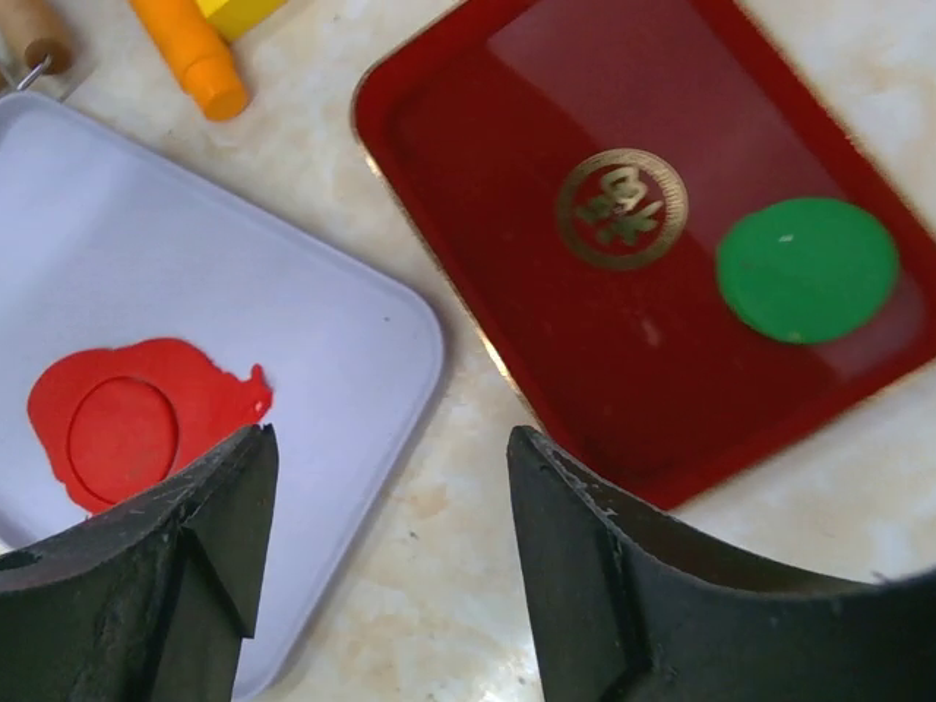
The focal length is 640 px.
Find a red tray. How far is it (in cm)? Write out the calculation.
Position in the image: (663, 380)
Opposite edges: (483, 334), (815, 97)
Apparent size = √((815 − 483)² + (334 − 97)²) = 408 px
Actual size ≈ 17.0 cm
Depth = focal length × actual size / apparent size = 640 × 17.0 / 408 = 26.7 cm
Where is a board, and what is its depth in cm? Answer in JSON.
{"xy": [224, 263], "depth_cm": 32.9}
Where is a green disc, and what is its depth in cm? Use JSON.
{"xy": [809, 271], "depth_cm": 25.8}
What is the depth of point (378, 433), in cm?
30.2
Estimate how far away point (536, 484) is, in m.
0.117
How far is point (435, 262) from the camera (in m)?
0.285
